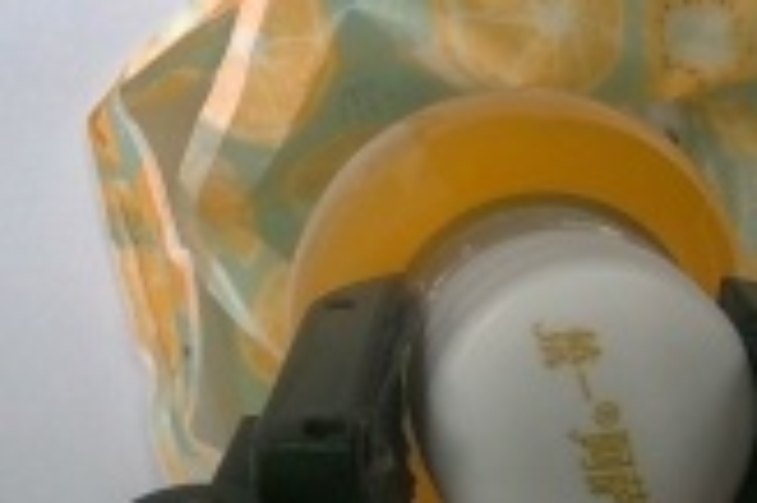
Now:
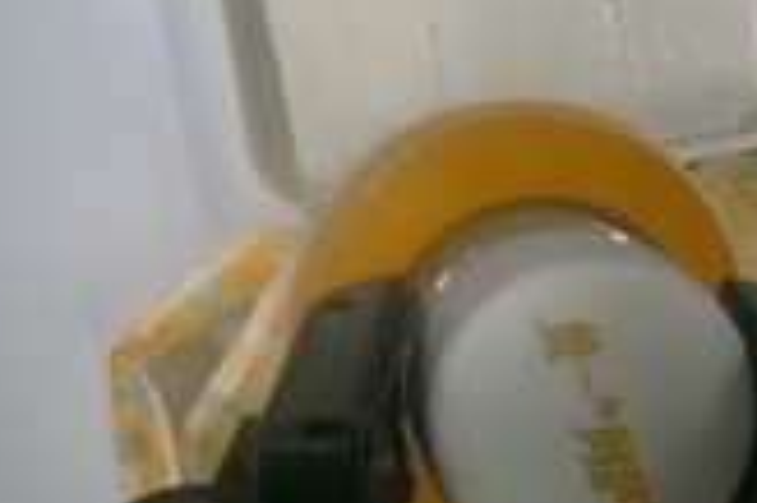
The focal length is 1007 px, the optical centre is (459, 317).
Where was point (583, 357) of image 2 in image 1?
moved
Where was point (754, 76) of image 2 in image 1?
out of view
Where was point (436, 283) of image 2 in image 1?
moved
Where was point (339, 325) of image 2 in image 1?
on the gripper
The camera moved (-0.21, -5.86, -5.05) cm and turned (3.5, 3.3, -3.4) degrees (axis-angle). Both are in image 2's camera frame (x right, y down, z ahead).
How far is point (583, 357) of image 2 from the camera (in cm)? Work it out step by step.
Same point in image 1: it moved, so can't triangulate
Depth by eye ≈ 8.9 cm
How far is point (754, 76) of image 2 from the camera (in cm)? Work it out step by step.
Same point in image 1: out of view, so can't triangulate
Depth by eye ≈ 35.7 cm
